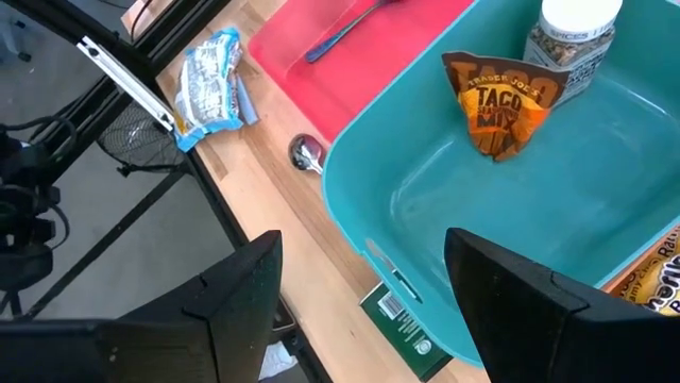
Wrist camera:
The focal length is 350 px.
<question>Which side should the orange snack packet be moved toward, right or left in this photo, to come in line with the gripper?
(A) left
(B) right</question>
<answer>A</answer>
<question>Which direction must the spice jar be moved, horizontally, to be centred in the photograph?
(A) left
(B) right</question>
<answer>A</answer>
